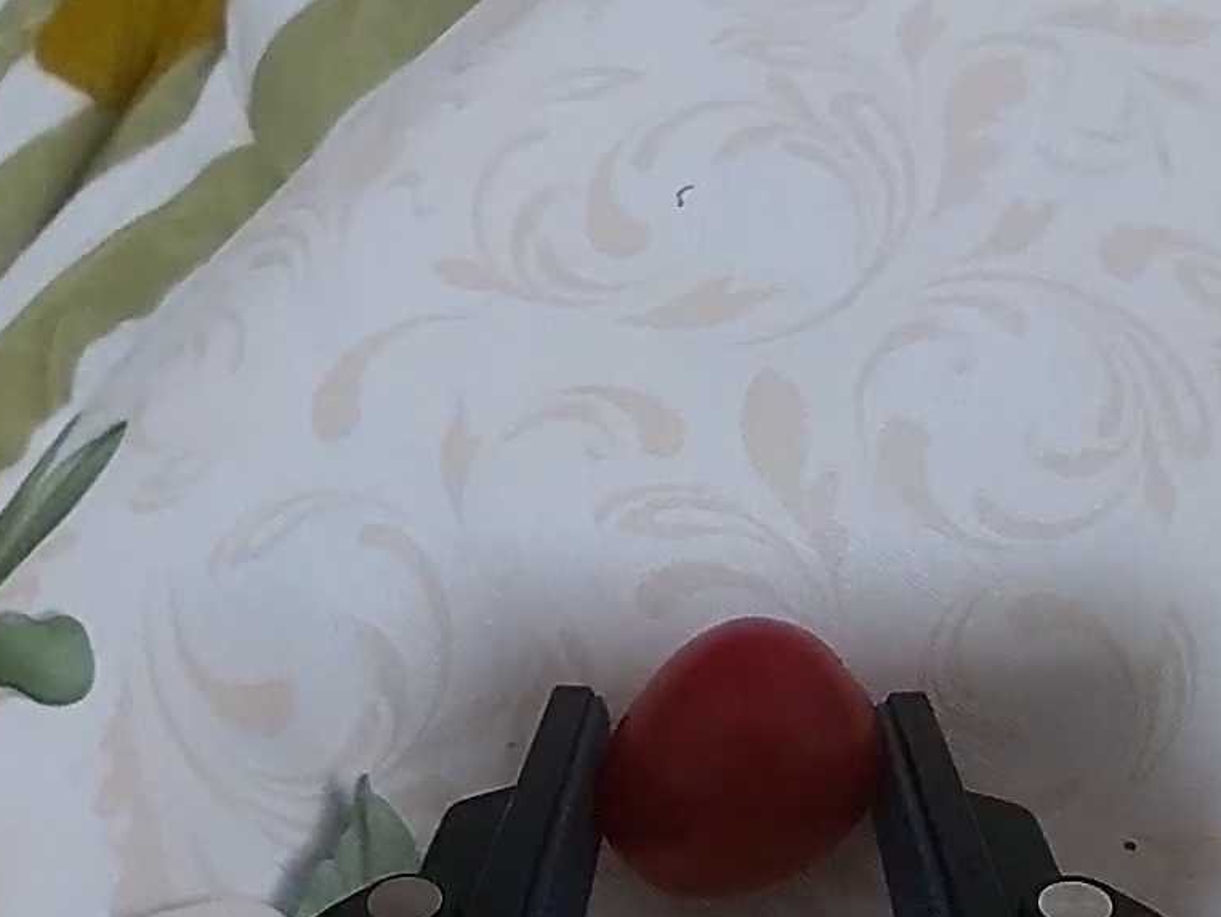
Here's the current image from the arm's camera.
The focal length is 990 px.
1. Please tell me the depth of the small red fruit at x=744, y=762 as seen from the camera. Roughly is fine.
0.10m
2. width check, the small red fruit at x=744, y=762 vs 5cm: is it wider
no
